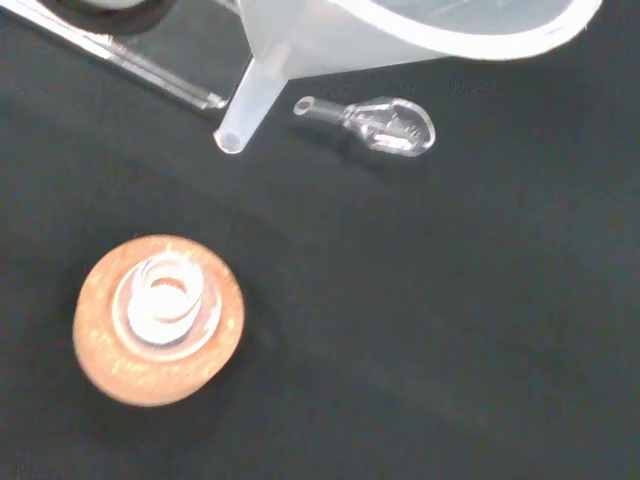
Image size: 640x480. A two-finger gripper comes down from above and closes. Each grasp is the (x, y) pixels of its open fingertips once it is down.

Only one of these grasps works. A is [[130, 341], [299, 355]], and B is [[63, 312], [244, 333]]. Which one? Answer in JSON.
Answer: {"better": "B", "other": "finger_hits_object"}

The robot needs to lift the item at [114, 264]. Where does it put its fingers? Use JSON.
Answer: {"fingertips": [[77, 275], [232, 367]]}

